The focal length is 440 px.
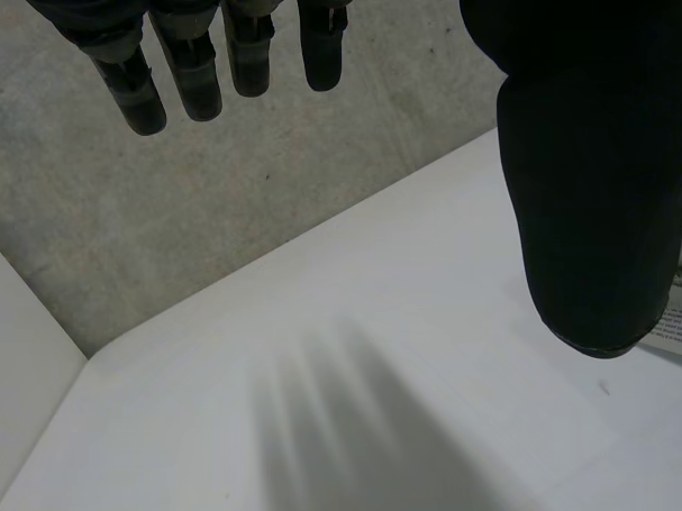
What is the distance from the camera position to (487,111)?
71.2 cm

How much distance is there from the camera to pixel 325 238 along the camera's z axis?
1.988 feet

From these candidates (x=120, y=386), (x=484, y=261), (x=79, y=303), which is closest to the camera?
(x=484, y=261)

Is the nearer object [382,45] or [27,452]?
[27,452]

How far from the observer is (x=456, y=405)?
9.73 inches

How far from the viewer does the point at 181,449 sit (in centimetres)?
32.9

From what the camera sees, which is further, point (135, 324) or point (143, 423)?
point (135, 324)

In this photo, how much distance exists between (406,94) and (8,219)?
1.918 feet

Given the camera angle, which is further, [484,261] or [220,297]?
[220,297]

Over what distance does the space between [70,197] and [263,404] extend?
446 mm

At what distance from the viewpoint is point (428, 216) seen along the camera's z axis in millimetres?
506

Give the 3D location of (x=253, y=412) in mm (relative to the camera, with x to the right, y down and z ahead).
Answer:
(-66, 119, 331)

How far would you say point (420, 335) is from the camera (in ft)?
1.046

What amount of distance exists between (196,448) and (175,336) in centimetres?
24.6

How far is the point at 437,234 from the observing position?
45.0 centimetres

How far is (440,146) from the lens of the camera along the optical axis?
27.81 inches

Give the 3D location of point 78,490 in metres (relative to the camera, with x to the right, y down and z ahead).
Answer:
(-0.206, 0.184, 0.341)

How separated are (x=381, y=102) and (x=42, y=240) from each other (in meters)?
0.520

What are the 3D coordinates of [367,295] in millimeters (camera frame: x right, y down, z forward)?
(25, 37, 405)

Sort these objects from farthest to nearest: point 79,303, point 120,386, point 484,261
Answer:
point 79,303 > point 120,386 > point 484,261

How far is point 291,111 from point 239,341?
0.352 m

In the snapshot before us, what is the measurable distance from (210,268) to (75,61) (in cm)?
32.1

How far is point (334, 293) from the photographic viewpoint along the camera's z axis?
0.442 metres
